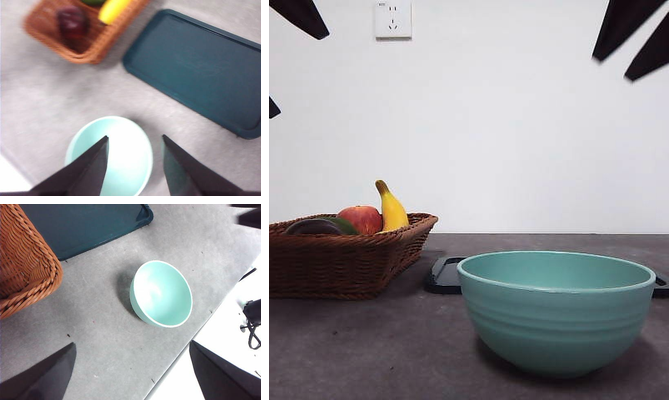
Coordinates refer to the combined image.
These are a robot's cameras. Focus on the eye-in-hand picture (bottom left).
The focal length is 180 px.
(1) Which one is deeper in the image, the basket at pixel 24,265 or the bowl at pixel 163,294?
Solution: the bowl
